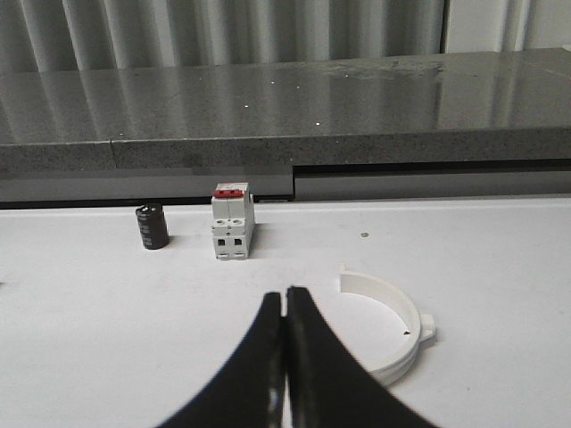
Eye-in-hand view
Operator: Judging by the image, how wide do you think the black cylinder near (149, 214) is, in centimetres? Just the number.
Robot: 2.9
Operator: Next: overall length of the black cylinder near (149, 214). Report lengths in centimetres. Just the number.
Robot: 5.1
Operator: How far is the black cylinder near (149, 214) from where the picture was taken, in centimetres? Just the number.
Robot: 48.7
